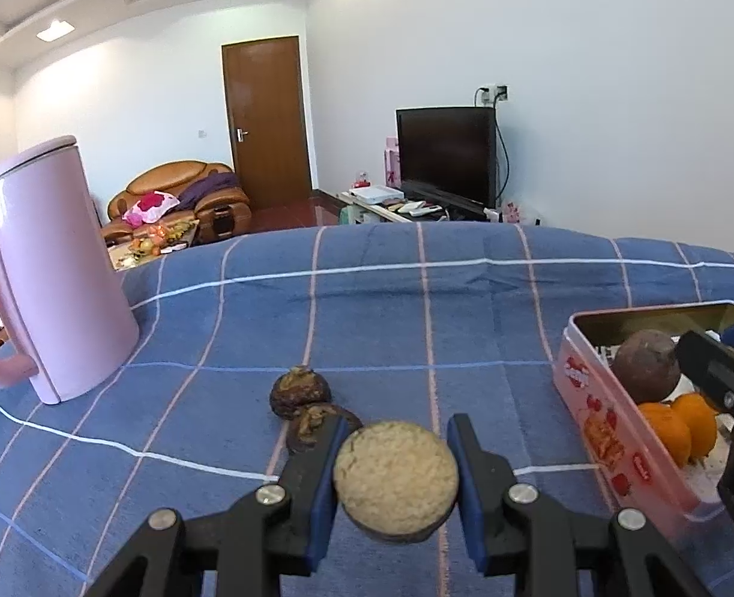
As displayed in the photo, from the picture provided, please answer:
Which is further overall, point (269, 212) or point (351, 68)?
point (269, 212)

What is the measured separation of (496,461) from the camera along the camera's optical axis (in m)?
0.086

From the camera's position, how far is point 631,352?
180 millimetres

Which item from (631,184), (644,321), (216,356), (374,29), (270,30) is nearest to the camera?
(644,321)

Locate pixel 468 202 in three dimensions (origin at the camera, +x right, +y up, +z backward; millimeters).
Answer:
(446, 435, -1566)

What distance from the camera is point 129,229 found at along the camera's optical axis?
2.655 metres

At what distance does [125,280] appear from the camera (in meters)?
0.366

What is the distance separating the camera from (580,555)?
5.3 centimetres

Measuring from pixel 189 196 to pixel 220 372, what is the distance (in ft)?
10.905

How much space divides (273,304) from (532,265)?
0.218 metres

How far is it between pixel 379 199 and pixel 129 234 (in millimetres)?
2171

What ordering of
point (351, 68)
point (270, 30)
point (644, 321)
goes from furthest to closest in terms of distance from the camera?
1. point (270, 30)
2. point (351, 68)
3. point (644, 321)

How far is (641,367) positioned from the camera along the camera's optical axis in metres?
0.171

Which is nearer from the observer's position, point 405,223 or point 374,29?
point 405,223

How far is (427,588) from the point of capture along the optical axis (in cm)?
11.5

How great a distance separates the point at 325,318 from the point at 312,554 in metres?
0.233

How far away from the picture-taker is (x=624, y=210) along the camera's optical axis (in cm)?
100.3

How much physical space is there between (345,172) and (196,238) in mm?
1747

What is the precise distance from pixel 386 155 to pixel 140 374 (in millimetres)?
2280

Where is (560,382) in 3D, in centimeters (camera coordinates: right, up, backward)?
(12.3, -5.2, -20.7)

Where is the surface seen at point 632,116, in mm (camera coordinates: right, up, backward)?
(840, 625, -860)

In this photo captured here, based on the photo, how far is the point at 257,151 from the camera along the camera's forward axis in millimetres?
3848

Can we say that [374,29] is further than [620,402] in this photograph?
Yes
